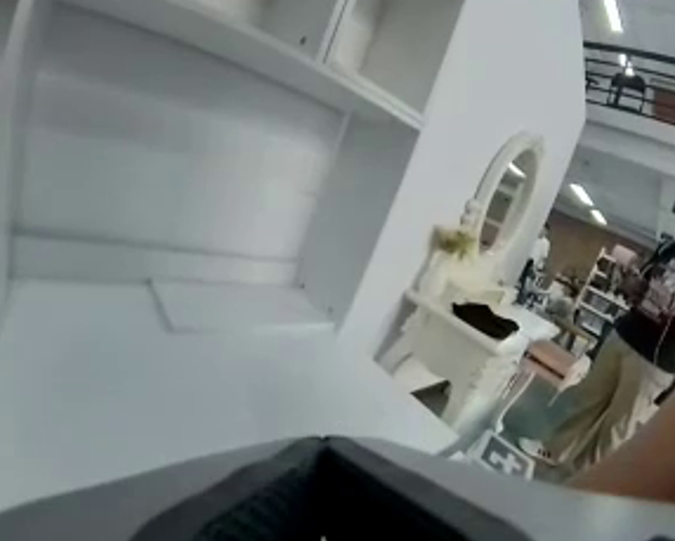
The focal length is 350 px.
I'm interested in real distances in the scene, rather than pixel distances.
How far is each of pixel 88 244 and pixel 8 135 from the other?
31.3 centimetres

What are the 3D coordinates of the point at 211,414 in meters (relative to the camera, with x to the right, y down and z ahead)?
(-0.176, 0.203, 0.462)

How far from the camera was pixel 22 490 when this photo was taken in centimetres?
24.3

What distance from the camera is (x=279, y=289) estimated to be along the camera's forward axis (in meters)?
0.919

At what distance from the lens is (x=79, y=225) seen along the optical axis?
58.8 cm

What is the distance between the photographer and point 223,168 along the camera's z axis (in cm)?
72.8

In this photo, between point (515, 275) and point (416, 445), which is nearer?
point (416, 445)

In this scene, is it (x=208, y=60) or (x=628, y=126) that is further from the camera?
(x=628, y=126)

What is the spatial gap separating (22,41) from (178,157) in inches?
15.29

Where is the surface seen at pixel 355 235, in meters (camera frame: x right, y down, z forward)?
(0.042, -0.083, 0.831)

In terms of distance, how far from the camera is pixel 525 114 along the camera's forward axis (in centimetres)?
142.5

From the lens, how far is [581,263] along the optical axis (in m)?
5.259

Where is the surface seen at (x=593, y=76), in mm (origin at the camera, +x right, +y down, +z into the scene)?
(3106, -2313, 3490)

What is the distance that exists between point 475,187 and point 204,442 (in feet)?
4.487

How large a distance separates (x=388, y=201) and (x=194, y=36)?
497 millimetres

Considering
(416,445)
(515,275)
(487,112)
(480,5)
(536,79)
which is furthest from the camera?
(515,275)

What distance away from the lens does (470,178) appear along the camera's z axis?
53.17 inches

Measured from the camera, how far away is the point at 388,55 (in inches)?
29.97

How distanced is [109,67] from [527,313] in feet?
6.849

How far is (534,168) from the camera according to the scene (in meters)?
1.631

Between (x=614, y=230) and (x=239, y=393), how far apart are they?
20.890 ft

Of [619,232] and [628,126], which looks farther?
[619,232]

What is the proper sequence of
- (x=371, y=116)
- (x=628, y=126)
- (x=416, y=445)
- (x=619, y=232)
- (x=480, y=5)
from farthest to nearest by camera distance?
(x=619, y=232) → (x=628, y=126) → (x=480, y=5) → (x=371, y=116) → (x=416, y=445)
